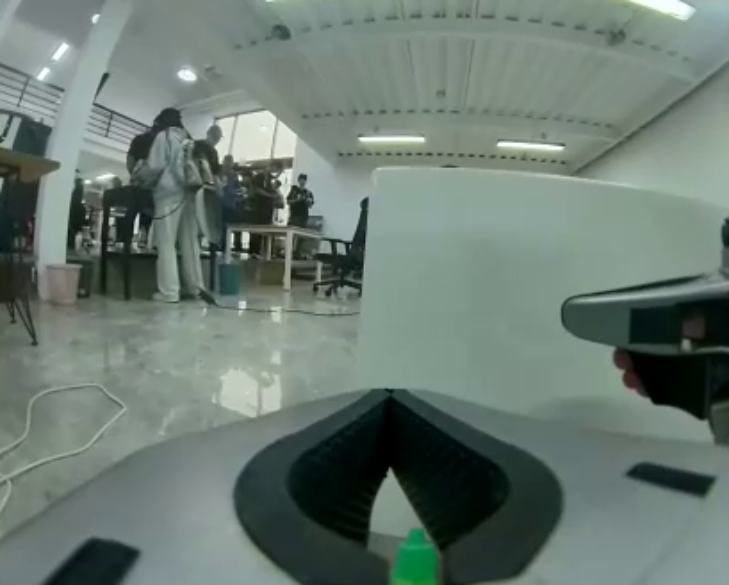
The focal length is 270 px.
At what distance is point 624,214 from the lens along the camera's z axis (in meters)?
0.245

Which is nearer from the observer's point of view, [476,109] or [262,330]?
[262,330]

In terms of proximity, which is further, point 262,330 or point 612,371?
point 262,330

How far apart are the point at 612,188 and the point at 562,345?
212 mm

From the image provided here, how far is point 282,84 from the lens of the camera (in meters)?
3.189

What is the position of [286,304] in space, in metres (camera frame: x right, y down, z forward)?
(-0.709, 0.113, 2.428)

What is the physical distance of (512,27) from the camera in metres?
1.610

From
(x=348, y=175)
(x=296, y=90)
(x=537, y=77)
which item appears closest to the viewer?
(x=537, y=77)

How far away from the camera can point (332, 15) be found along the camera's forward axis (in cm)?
188.8

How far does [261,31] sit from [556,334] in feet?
12.250

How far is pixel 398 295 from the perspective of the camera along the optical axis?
0.330m

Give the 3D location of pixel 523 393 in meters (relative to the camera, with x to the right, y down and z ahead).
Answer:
(0.198, 0.134, 0.307)

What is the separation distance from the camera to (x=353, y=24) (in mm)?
2002

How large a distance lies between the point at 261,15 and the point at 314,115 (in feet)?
7.415

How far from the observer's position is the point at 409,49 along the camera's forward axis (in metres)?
2.313

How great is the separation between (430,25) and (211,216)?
8.881 ft

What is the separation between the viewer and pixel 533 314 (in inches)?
11.51

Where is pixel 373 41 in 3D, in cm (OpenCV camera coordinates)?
(4.8, -255.8, 207.7)

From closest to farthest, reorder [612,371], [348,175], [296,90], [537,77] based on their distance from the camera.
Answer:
[612,371] < [537,77] < [296,90] < [348,175]

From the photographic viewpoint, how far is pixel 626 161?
2.884 metres

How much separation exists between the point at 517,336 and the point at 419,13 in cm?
312.7

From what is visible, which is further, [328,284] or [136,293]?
[328,284]

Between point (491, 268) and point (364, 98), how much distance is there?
431.9 cm
